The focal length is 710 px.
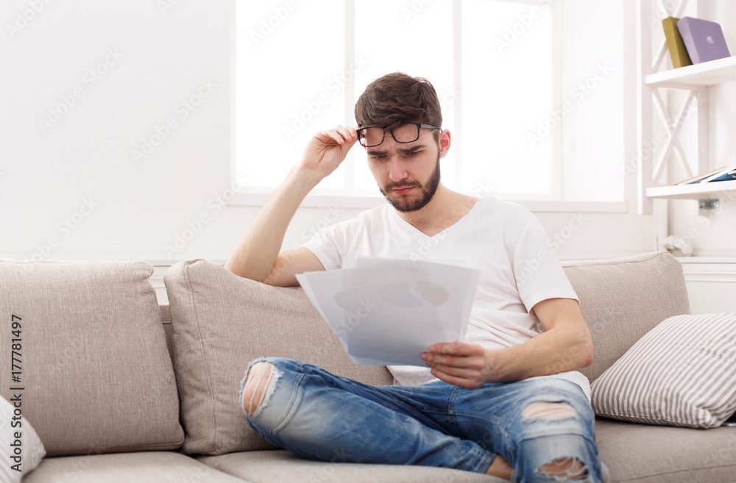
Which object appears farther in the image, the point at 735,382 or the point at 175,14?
the point at 175,14

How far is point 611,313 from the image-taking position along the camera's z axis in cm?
192

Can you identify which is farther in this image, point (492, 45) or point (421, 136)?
point (492, 45)

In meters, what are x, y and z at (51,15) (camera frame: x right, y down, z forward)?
(-1.05, -0.75, 2.36)

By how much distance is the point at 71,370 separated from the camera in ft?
4.65

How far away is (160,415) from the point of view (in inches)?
57.8

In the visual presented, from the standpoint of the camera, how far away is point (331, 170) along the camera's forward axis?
1.81m

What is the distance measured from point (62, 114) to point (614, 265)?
1825 millimetres

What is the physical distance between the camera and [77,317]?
4.82 ft

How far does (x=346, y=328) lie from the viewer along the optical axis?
124 centimetres

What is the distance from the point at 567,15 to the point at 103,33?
7.13ft

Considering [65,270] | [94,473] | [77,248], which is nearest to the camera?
[94,473]

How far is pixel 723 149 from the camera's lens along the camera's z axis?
297 cm

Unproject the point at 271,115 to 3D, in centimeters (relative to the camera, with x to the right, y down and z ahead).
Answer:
(-40, -52, 291)

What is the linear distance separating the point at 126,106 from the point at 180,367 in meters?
1.22

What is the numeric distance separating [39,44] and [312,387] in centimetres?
168

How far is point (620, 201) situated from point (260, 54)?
5.65 feet

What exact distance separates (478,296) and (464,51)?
198 cm

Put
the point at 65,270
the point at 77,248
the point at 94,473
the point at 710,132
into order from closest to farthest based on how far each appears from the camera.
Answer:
the point at 94,473 < the point at 65,270 < the point at 77,248 < the point at 710,132

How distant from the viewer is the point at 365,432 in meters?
1.31

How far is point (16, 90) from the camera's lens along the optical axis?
2311 millimetres

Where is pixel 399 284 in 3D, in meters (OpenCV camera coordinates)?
(0.05, 0.07, 1.14)
